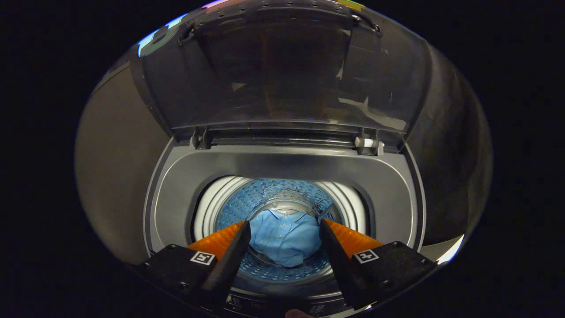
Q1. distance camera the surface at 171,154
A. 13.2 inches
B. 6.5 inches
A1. B.

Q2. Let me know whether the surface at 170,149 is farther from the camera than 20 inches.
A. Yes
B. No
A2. B.

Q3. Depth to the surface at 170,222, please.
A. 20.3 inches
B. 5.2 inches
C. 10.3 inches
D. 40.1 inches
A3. B.

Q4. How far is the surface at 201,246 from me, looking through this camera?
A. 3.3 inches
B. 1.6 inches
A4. A.

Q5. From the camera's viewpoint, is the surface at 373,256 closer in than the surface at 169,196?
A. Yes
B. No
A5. A.

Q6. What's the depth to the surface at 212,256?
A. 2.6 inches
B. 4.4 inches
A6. A.

